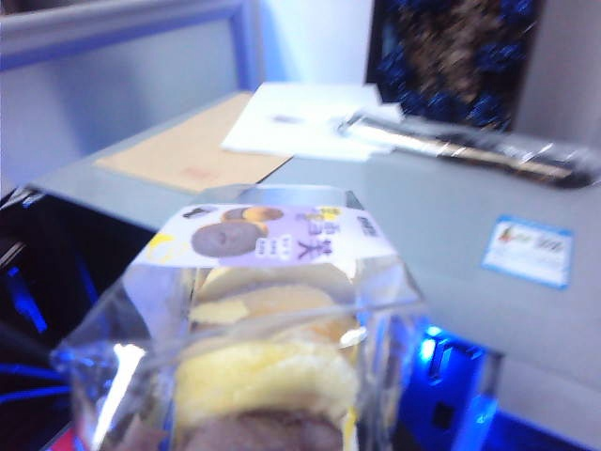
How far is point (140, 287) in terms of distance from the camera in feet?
0.334

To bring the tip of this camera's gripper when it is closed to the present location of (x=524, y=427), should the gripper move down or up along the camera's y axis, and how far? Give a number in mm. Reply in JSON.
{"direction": "down", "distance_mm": 48}

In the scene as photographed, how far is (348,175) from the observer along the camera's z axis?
354 mm

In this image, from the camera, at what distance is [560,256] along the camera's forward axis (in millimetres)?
260

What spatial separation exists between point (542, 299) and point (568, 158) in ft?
0.556

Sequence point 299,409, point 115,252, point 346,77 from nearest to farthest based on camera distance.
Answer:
point 299,409 < point 115,252 < point 346,77

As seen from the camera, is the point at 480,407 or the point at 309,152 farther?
the point at 309,152

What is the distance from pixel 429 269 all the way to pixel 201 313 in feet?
0.608

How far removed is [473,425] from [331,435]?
0.158 metres

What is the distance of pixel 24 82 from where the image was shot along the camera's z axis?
48.7 cm

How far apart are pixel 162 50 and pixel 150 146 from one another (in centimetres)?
32.0

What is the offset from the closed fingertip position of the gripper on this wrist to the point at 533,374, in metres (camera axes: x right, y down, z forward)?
(0.111, 0.030, 0.096)

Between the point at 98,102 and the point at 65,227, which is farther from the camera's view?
the point at 98,102

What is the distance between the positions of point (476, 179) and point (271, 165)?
0.554 feet

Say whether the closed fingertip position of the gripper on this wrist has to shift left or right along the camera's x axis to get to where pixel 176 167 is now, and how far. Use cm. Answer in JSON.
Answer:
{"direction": "left", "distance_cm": 10.2}

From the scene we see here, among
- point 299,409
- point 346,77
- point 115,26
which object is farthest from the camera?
point 346,77

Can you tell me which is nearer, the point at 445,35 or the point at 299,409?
the point at 299,409

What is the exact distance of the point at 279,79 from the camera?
35.07 inches

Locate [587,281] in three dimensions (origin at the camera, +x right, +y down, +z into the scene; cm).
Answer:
(15.9, 3.2, 24.2)

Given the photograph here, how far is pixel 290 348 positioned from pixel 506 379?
0.146m

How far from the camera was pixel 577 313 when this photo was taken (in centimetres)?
22.2

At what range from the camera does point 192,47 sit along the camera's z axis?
2.310 ft

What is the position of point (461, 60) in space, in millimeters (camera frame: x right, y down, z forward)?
(210, -221, 580)

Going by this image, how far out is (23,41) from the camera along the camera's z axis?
1.535ft

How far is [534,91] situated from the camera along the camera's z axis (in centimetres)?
66.7

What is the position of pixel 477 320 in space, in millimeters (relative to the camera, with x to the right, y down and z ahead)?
(88, 49, 219)

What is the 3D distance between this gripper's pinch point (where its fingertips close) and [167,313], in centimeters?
2.8
